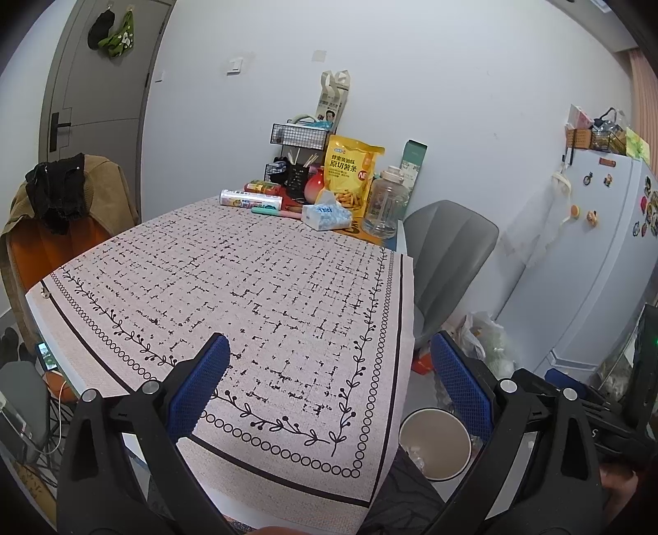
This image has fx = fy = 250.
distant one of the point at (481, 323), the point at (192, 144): The point at (192, 144).
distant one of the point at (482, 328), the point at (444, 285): The point at (482, 328).
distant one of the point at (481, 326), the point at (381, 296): The point at (481, 326).
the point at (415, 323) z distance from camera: 947 millimetres.
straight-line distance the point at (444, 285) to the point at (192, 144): 1589 millimetres.
